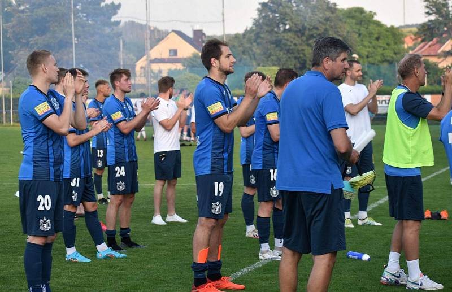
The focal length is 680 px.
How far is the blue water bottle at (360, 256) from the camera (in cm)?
788.3
